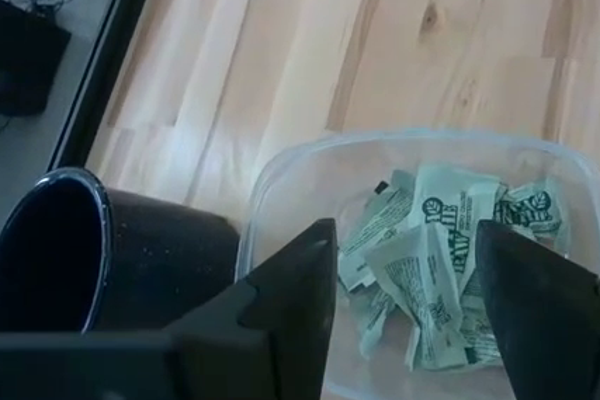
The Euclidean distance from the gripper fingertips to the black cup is 13.2 centimeters.
